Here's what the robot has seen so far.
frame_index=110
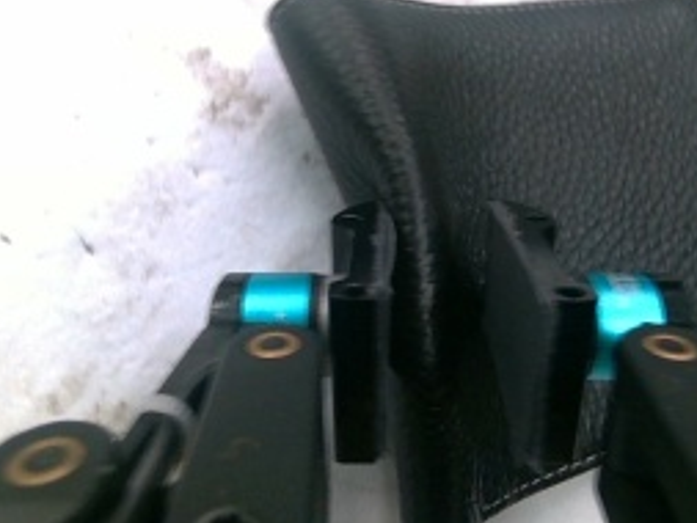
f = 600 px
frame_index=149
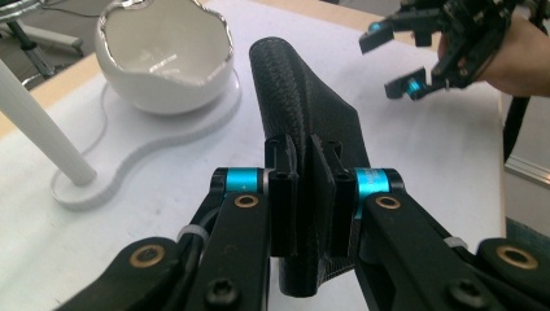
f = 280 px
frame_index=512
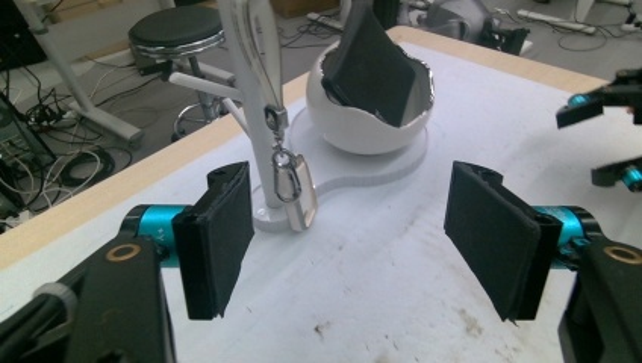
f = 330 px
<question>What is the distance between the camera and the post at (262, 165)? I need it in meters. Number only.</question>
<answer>0.284</answer>
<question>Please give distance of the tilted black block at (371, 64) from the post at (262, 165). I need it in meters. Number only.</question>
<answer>0.142</answer>
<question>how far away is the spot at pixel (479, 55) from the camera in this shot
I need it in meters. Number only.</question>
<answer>0.589</answer>
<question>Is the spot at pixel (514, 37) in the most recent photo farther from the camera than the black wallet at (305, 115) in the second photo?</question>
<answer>Yep.</answer>
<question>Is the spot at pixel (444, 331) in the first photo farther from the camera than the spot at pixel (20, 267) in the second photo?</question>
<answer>Nope.</answer>
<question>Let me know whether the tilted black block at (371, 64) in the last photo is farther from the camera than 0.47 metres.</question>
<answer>Nope.</answer>
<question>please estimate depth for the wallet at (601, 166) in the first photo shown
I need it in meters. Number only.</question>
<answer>0.117</answer>
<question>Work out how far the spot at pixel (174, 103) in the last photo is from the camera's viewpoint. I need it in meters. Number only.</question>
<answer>1.690</answer>
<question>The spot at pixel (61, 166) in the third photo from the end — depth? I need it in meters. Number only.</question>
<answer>0.117</answer>
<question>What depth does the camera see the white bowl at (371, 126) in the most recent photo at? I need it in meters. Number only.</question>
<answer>0.306</answer>
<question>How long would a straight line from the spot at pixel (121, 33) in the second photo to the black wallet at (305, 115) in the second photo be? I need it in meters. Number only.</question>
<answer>0.248</answer>
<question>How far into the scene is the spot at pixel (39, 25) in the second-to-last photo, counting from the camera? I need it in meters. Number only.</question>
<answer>1.608</answer>
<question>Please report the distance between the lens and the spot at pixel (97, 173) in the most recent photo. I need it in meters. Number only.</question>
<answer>1.326</answer>
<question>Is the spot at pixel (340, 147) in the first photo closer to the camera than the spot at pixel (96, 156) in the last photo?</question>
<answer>Yep.</answer>
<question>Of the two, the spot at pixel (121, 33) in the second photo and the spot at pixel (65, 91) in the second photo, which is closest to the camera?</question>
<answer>spot at pixel (121, 33) in the second photo</answer>
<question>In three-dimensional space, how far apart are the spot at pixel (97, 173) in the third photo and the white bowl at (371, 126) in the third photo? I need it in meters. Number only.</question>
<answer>1.396</answer>
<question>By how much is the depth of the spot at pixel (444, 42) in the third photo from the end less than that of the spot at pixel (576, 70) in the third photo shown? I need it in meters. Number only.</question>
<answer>1.563</answer>
